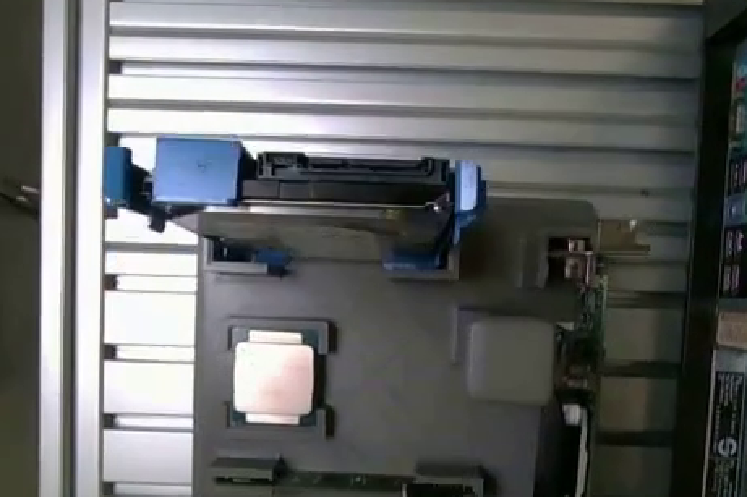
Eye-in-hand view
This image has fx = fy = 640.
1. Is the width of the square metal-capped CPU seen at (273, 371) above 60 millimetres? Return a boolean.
False
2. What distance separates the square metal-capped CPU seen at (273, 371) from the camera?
The depth of the square metal-capped CPU seen at (273, 371) is 339 millimetres.
